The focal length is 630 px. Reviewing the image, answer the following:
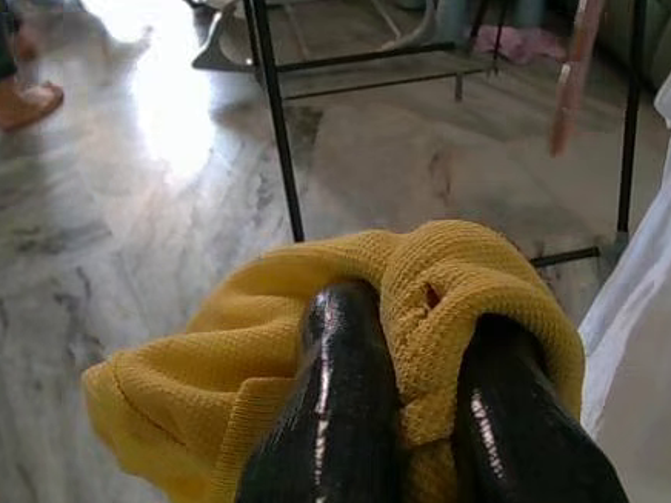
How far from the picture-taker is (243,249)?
1185mm

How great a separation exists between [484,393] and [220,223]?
120.0 centimetres

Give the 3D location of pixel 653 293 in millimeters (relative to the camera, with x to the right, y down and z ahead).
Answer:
(250, 33, 484)

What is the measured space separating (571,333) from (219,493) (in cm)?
6.2

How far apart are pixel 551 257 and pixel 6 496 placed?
932 mm

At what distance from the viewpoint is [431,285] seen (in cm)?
7.4

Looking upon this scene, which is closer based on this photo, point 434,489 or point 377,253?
point 434,489

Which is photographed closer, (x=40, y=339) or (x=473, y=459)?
(x=473, y=459)

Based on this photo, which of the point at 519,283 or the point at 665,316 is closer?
the point at 519,283

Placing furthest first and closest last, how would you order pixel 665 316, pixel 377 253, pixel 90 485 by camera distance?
pixel 90 485, pixel 665 316, pixel 377 253

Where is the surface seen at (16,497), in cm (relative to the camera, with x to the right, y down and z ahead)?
(-44.0, 34.0, 86.6)

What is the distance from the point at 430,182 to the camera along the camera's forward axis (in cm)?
128.2

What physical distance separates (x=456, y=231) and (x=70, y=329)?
109.2 cm

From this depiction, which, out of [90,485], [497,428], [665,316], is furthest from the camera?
[90,485]

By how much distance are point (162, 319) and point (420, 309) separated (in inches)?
41.46

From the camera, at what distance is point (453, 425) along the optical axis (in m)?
0.064

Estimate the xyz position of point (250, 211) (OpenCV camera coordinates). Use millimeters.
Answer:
(-169, -77, 1257)

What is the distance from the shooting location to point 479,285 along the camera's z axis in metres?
0.070

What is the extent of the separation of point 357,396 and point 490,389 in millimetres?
13

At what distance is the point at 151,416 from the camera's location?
116mm

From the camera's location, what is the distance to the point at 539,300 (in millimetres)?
72

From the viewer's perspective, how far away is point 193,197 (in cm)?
129.5

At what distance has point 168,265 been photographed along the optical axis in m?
1.164
